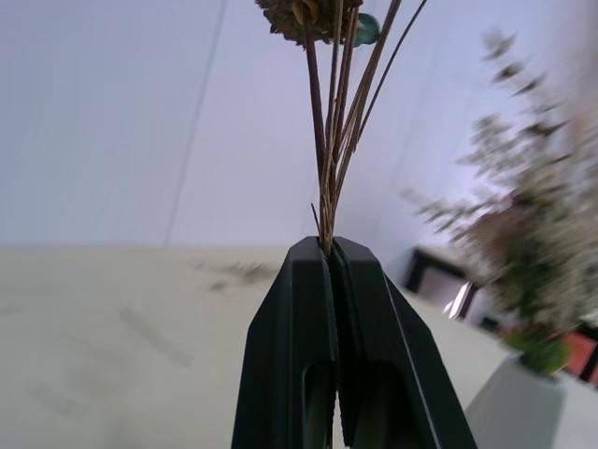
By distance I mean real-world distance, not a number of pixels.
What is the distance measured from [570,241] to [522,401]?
123 mm

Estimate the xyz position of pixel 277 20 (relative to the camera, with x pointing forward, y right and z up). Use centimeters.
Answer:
(10.6, -0.6, 6.0)

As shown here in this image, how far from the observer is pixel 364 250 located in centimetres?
8.4

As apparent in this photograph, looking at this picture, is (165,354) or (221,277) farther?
(221,277)

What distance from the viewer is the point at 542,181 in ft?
0.669

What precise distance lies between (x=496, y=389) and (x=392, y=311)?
25.4 centimetres

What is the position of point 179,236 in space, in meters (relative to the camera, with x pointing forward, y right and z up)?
(0.690, -0.218, -0.018)

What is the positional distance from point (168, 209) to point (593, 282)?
23.74 inches

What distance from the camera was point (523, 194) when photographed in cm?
21.1

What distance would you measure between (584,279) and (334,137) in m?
0.187

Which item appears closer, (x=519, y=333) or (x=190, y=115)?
(x=519, y=333)

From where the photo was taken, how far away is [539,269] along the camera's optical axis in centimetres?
21.4

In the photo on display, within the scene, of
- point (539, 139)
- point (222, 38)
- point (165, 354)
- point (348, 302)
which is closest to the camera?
point (348, 302)

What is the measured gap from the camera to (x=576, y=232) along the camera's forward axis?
0.196m

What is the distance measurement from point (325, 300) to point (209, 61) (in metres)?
0.623

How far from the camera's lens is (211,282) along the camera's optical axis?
576 millimetres

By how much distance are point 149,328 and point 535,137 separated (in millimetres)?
398

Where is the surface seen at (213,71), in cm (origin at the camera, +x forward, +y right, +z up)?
(61.1, -13.8, 25.8)

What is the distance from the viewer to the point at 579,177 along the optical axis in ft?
0.637

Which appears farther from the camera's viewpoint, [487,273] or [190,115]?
[190,115]

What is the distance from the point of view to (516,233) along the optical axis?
8.67 inches

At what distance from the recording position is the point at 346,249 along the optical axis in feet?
0.274

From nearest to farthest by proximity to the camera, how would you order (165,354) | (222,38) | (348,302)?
(348,302), (165,354), (222,38)
